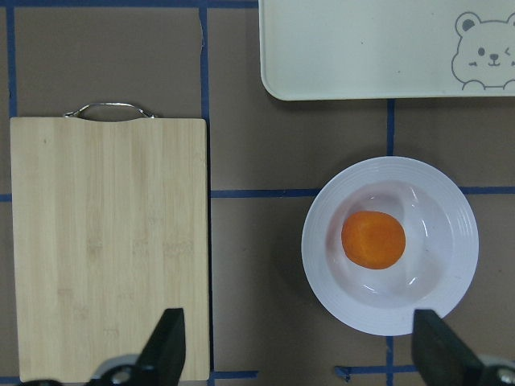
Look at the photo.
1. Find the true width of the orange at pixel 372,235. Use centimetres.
7.9
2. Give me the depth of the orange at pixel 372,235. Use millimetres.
467
